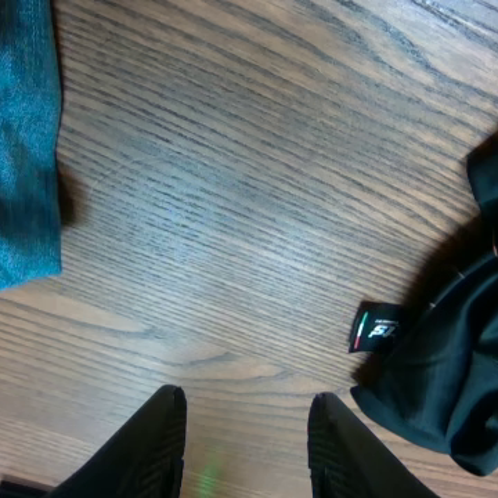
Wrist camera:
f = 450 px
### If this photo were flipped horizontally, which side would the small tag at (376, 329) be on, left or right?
left

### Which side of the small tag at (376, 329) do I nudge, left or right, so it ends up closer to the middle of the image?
right

